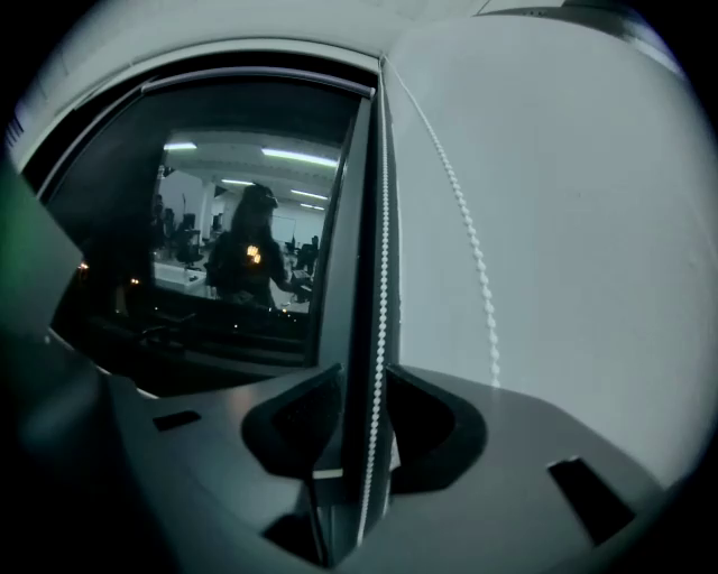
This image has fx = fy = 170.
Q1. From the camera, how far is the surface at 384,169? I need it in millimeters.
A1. 198 mm

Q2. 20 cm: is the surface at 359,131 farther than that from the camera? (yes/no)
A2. yes

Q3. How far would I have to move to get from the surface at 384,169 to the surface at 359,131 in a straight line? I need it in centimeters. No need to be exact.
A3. 13 cm

